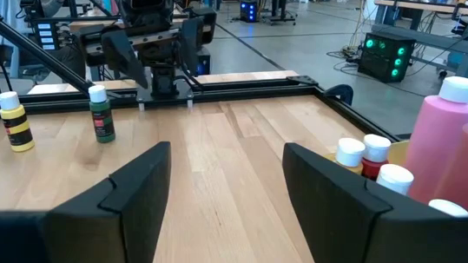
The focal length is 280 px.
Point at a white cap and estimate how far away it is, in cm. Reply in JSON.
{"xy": [458, 87], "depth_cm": 30.5}
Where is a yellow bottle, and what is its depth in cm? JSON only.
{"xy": [12, 112], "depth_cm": 44.9}
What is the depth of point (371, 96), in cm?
276.2
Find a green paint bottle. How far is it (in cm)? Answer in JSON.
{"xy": [99, 104], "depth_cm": 47.3}
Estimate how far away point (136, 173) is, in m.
0.076
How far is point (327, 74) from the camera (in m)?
3.379
